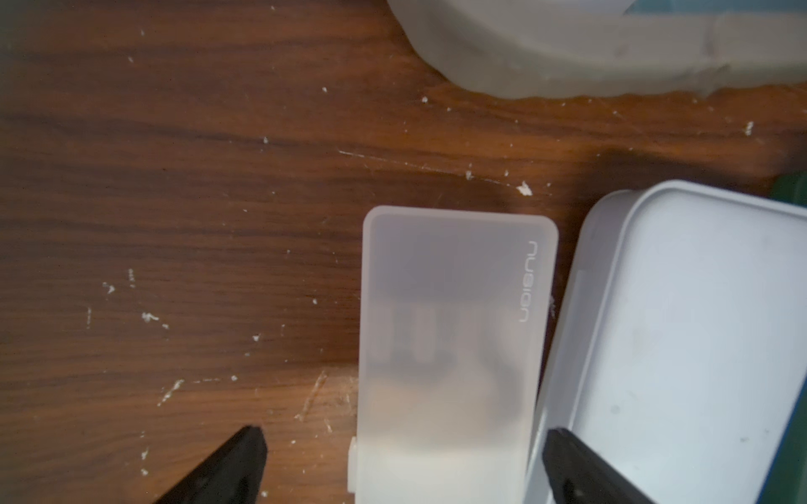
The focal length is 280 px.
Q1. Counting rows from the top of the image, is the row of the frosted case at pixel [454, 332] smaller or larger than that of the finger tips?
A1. Smaller

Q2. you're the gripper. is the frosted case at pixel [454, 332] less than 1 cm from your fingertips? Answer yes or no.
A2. No

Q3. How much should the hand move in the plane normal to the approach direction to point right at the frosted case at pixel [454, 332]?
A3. 1.8 cm to the right and 2.2 cm up

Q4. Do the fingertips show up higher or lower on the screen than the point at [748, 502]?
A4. Higher

